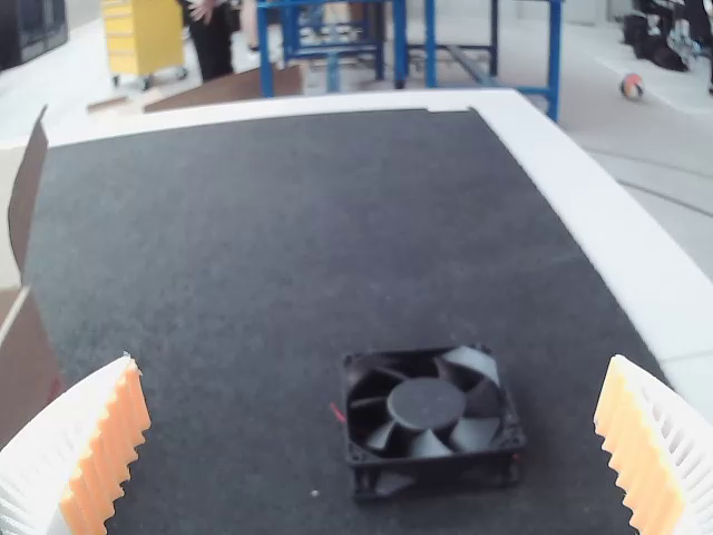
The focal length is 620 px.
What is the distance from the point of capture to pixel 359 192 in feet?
2.165

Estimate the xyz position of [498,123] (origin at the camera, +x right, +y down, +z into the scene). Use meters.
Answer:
(0.202, -0.239, 0.888)

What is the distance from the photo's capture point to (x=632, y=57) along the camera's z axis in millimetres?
5694

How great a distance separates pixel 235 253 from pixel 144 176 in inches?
10.91

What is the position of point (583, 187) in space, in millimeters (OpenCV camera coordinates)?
(257, -109, 676)

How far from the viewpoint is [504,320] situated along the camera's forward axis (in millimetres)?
450

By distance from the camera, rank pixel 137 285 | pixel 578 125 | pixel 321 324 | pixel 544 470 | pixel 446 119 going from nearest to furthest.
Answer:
pixel 544 470, pixel 321 324, pixel 137 285, pixel 446 119, pixel 578 125

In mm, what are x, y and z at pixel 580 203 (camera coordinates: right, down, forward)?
(239, -85, 638)

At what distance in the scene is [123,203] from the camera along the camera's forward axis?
671mm

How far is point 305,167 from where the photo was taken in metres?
0.732

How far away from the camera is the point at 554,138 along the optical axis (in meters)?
0.826

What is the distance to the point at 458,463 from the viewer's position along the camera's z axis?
30.1 cm

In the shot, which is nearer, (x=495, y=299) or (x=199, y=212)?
(x=495, y=299)

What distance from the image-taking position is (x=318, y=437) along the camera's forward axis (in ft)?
1.166

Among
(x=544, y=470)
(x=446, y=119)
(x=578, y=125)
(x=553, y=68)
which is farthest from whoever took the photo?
(x=578, y=125)

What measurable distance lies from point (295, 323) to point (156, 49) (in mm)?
4706

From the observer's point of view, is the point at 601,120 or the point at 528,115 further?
the point at 601,120

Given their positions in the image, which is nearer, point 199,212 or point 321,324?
point 321,324

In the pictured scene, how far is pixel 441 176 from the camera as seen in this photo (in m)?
0.694

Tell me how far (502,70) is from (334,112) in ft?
12.643

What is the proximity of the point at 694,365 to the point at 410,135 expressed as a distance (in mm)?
539

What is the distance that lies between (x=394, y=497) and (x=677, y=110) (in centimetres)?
453.6

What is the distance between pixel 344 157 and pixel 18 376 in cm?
52.7
